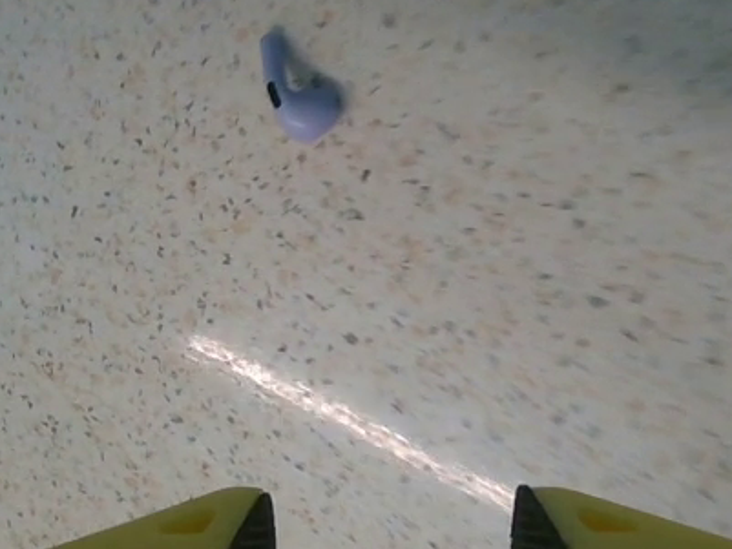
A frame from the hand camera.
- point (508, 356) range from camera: 19.7 cm
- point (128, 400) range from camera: 24.5 cm
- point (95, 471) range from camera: 25.6 cm
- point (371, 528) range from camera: 22.1 cm
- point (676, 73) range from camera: 17.0 cm
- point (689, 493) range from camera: 18.7 cm
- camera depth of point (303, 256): 21.3 cm
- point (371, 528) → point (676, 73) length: 15.5 cm
